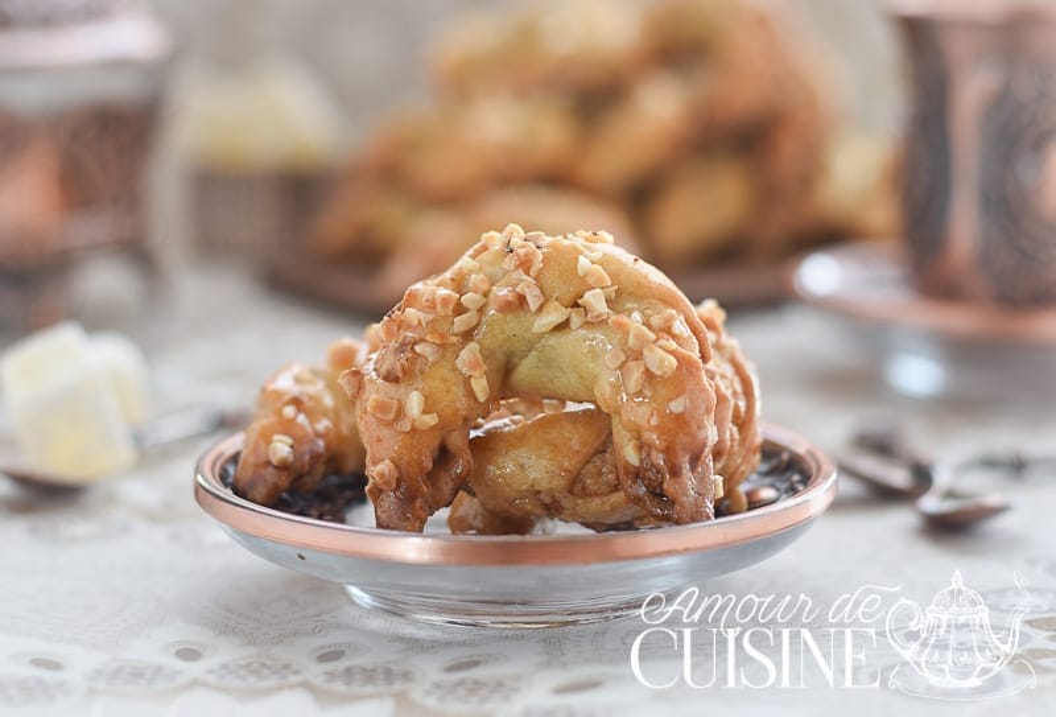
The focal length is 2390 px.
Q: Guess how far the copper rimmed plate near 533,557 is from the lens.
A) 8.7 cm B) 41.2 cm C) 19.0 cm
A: B)
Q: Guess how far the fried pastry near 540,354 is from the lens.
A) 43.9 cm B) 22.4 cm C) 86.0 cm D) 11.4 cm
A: A)
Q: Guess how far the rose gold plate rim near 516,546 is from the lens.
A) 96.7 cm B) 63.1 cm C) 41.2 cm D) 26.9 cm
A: C)
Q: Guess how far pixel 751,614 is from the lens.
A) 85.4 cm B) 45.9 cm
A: B)
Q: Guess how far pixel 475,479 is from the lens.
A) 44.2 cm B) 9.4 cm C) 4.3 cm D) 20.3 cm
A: A)
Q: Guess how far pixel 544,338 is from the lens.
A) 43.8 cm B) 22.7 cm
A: A)
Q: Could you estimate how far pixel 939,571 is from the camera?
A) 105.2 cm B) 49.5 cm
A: B)
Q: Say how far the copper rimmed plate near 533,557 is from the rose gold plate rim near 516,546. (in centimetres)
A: 0.4 cm
